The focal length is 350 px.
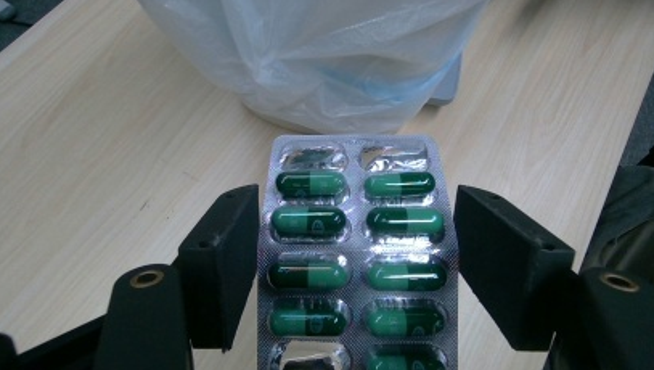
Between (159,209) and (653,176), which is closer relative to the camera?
(159,209)

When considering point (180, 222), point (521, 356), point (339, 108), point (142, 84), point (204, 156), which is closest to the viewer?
point (339, 108)

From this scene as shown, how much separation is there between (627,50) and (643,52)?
1.5 centimetres

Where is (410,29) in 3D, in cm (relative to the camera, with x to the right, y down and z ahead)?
(4.5, -8.3, 18.6)

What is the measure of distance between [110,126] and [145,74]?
66 mm

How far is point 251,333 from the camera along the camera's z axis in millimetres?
271

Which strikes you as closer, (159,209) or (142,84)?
(159,209)

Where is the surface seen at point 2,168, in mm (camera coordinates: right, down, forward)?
(-308, -16, 325)

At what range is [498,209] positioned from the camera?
81 mm

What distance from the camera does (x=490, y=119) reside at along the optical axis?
33.8 cm

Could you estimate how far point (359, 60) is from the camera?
21.0 centimetres

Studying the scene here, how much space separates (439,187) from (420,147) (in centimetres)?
1.5

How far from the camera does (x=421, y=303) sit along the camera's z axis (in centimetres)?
8.2

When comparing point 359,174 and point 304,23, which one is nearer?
point 359,174

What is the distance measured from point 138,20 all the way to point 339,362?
0.44 meters

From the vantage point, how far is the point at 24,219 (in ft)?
1.00

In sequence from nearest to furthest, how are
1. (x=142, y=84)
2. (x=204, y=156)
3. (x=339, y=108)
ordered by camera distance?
(x=339, y=108), (x=204, y=156), (x=142, y=84)

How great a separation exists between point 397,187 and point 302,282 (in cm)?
3.4

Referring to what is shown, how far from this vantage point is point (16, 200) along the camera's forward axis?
12.33 inches

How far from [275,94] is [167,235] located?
0.550ft

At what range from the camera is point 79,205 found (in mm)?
310

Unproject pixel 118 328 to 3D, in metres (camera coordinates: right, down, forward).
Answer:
(-0.032, 0.022, 0.053)

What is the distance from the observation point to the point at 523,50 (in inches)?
14.47
